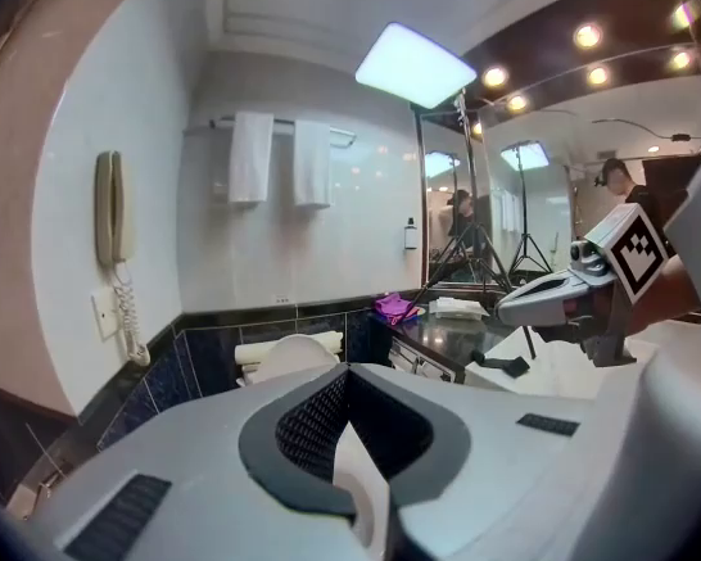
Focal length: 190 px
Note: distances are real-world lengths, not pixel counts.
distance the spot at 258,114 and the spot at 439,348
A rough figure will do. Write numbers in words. one hundred six centimetres
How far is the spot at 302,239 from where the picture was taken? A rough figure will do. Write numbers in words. seventy-six centimetres
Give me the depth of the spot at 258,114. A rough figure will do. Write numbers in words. fifty-three centimetres
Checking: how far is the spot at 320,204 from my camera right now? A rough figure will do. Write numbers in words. sixty-seven centimetres
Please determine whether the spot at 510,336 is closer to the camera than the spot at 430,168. yes
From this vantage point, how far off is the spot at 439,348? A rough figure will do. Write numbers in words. sixty-one centimetres
